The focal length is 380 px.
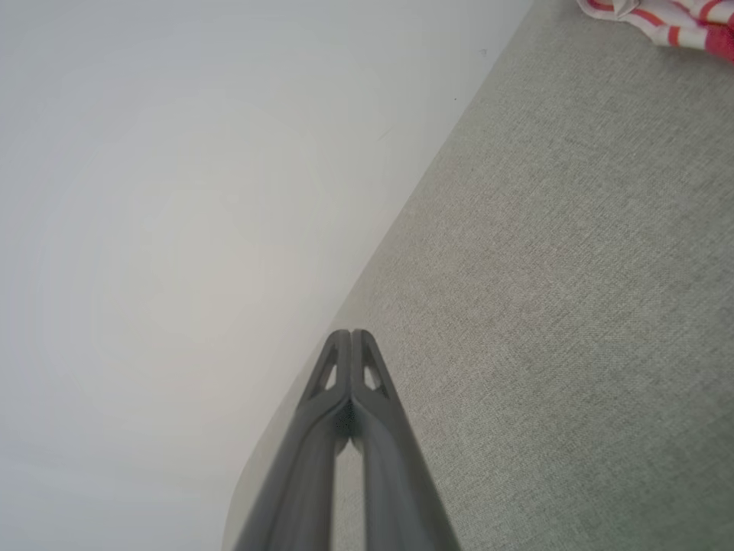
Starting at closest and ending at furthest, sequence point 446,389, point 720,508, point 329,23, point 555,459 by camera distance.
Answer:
point 720,508 → point 555,459 → point 446,389 → point 329,23

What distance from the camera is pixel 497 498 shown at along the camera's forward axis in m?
0.17

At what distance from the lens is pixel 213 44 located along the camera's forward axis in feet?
1.35

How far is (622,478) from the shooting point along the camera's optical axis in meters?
0.13

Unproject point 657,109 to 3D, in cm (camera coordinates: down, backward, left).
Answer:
(-7.3, -16.6, -12.7)

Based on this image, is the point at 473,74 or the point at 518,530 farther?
the point at 473,74

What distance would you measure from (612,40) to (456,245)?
14.1 centimetres

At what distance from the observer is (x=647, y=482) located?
12.6 cm

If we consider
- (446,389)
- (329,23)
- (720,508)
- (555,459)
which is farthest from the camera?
(329,23)

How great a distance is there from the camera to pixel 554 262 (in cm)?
18.5

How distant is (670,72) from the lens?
0.17 meters

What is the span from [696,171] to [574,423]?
106 millimetres

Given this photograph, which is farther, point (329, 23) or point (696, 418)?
point (329, 23)

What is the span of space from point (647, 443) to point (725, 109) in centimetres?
12.5

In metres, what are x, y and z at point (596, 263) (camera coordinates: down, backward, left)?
(-0.005, -0.166, -0.099)

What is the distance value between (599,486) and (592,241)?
9.9 centimetres

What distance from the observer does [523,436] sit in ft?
0.55

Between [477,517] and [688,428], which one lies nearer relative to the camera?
[688,428]

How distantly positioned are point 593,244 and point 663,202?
0.03 metres

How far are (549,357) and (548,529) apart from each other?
2.64 inches

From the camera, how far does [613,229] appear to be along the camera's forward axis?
6.49 inches

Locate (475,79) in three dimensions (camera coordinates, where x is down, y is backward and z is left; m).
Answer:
(-0.266, -0.514, -0.147)

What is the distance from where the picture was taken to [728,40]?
5.51 inches
